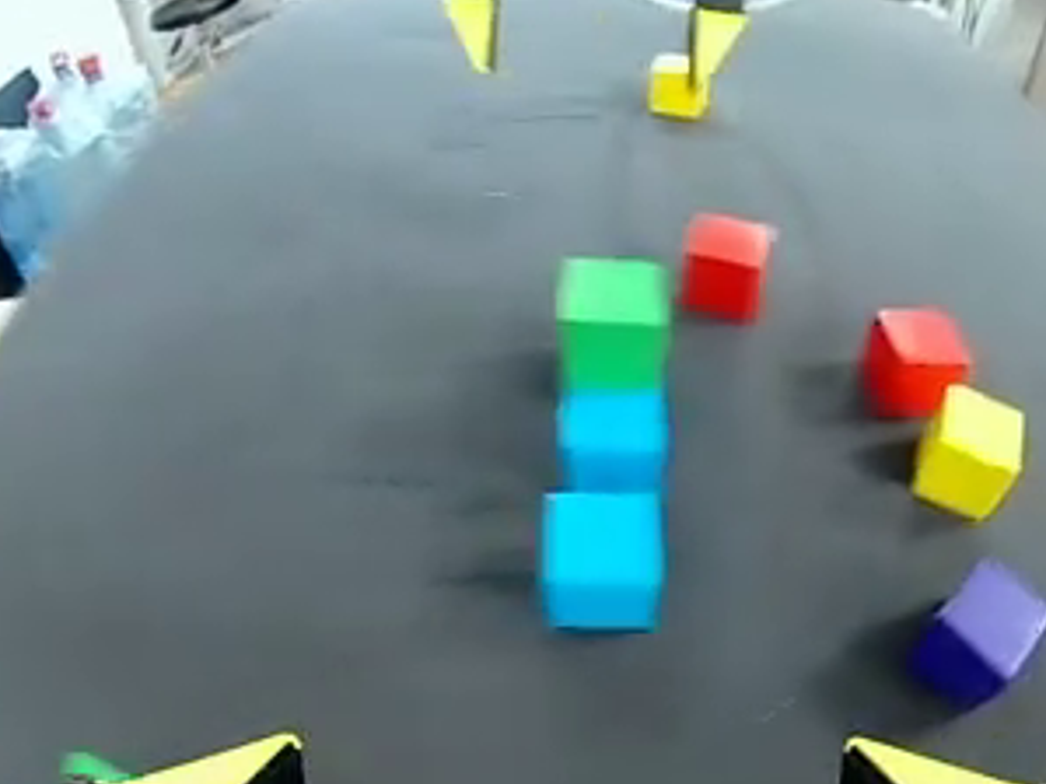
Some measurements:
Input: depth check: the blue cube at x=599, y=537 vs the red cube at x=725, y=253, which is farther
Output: Farther: the red cube
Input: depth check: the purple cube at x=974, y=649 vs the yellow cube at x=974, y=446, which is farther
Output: Farther: the yellow cube
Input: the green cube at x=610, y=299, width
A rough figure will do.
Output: roughly 0.03 meters
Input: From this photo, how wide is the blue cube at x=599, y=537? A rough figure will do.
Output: 0.03 meters or so.
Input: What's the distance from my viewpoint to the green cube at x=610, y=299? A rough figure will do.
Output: The depth is 0.22 meters.
